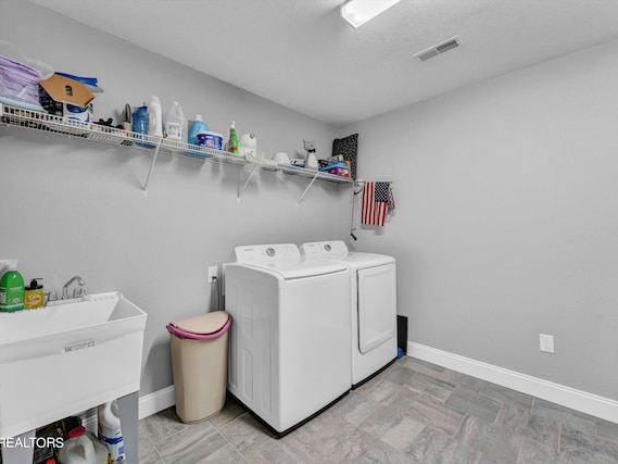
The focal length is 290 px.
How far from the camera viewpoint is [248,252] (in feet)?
7.58

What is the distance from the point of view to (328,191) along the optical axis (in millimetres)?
3307

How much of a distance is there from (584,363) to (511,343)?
1.39ft

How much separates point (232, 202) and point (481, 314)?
2284 mm

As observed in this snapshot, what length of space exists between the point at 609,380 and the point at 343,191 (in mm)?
2628

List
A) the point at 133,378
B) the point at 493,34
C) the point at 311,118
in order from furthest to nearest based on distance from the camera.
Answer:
1. the point at 311,118
2. the point at 493,34
3. the point at 133,378

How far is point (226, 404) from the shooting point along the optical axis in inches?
80.9

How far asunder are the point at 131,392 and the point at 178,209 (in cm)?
118

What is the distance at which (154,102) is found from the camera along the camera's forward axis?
6.00 ft

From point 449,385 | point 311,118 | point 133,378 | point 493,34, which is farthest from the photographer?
point 311,118

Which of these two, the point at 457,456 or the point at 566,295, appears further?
the point at 566,295

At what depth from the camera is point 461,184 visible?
2.49 meters

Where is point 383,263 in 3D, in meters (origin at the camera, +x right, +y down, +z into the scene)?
(0.67, 0.28, 2.56)

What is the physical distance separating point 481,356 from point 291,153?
2512 mm

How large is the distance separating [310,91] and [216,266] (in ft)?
5.67

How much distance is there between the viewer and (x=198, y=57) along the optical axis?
2050mm

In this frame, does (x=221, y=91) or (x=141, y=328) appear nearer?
(x=141, y=328)

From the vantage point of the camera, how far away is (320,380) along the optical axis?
1.91m

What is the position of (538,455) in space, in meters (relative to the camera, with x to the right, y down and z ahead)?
(1.27, 1.24, 1.57)

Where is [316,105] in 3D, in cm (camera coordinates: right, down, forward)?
(8, -126, 287)

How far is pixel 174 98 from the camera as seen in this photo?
209cm

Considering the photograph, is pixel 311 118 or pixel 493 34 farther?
pixel 311 118

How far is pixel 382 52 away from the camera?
1.99m
